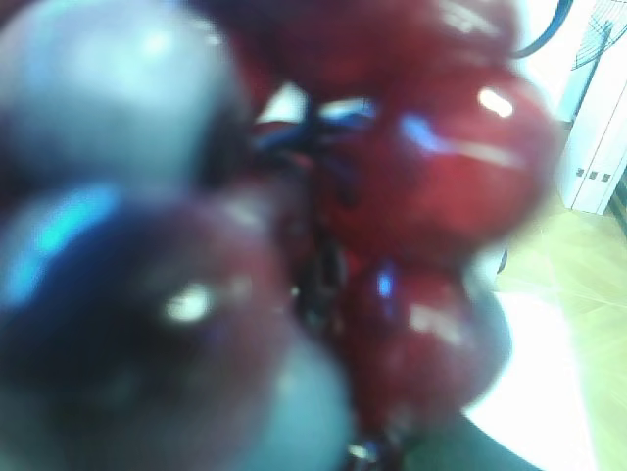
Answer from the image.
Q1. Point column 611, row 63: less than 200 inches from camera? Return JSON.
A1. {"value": true}

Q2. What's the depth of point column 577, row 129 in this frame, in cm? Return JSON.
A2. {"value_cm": 263.7}

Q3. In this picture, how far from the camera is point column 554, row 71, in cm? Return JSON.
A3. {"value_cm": 87.3}

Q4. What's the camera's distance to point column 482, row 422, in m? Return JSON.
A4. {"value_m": 0.474}

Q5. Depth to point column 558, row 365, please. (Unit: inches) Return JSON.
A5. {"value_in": 21.7}

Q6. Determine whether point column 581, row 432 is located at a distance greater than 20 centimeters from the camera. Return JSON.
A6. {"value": true}

